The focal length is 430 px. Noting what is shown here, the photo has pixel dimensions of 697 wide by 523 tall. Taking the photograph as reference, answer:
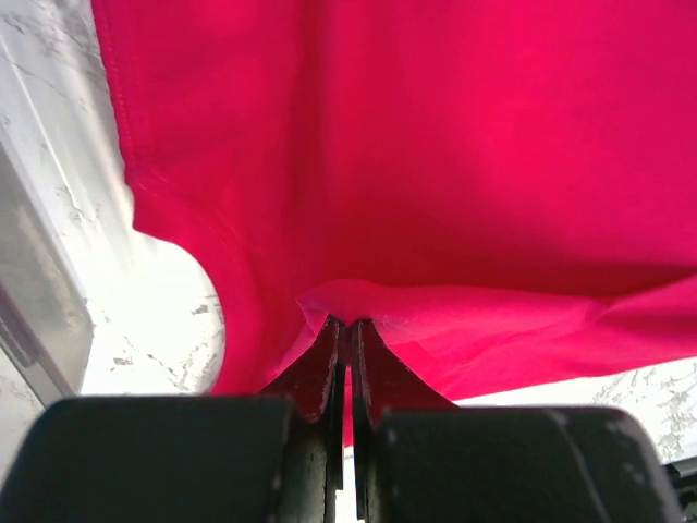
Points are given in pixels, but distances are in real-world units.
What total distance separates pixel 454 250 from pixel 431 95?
0.299ft

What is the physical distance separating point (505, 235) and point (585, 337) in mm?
111

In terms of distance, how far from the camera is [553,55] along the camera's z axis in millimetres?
205

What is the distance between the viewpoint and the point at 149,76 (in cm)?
17.6

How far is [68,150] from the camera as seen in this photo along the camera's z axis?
19.0 centimetres

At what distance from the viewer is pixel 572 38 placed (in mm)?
203

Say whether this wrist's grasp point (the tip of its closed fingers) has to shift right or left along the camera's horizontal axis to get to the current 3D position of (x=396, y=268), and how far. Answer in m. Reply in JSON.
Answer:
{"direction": "right", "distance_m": 0.026}

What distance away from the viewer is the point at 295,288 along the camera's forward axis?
24.8 cm

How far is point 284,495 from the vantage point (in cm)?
3.6

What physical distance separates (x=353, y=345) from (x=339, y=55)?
0.136m

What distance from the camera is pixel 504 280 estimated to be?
0.875 feet

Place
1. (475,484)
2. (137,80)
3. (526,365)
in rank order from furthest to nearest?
(526,365) → (137,80) → (475,484)

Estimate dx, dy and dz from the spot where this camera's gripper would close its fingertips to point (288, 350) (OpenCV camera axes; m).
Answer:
(-0.039, 0.035, 0.114)

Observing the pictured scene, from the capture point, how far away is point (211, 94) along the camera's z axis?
184 mm

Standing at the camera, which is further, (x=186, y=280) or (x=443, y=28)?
(x=186, y=280)

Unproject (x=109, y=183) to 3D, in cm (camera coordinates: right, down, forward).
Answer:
(-11.6, -3.8, 20.1)

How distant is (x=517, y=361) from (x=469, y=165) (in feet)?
0.531

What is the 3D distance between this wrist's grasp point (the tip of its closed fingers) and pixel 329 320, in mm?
22

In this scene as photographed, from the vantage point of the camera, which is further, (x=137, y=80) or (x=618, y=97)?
(x=618, y=97)

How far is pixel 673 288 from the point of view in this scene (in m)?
0.288

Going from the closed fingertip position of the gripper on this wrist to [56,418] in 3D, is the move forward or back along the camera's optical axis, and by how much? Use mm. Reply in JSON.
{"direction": "back", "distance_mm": 116}

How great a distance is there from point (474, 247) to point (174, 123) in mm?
174

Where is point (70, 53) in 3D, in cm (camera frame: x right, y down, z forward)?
(-11.6, -8.5, 17.2)

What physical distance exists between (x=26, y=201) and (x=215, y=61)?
0.351 ft

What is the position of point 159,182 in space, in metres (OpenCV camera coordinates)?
(-0.090, -0.037, 0.196)

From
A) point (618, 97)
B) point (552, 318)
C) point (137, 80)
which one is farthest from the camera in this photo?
point (552, 318)

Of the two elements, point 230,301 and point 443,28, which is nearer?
point 443,28
